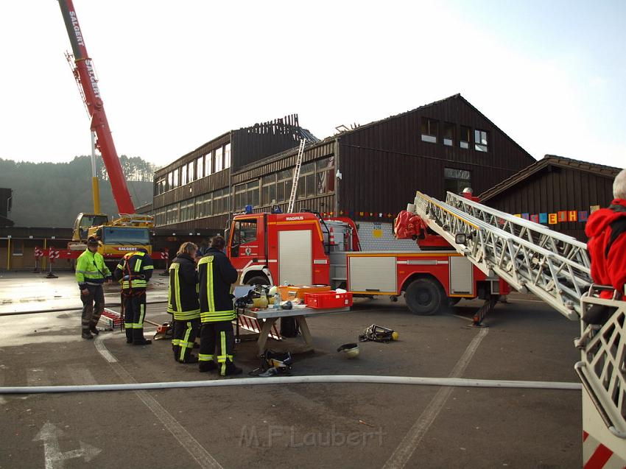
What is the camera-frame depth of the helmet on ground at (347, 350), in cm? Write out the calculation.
Opposite edges: (336, 350), (359, 350)
Real size parallel to the image plane ≈ 31.0 cm
Apparent size = 359 - 336 = 23 px
Focal length ≈ 460 px
Depth = focal length * real size / apparent size = 460 * 31.0 / 23 = 620.0 cm
